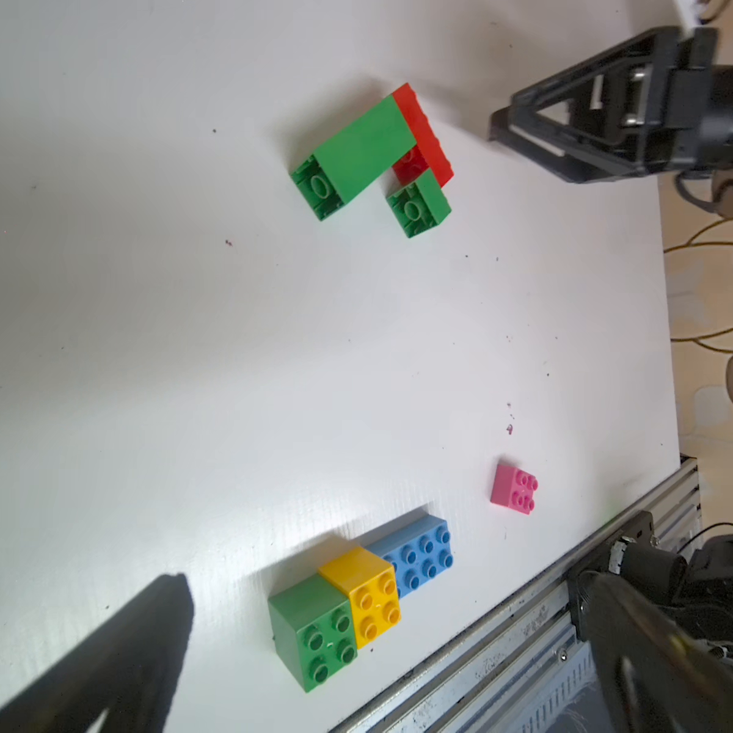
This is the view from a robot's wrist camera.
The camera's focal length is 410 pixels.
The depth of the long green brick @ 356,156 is 23.7 centimeters.
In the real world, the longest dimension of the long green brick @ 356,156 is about 7.9 centimeters.
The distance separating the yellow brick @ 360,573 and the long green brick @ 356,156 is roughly 22.5 centimeters.
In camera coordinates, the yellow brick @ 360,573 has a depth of 23.3 centimeters.
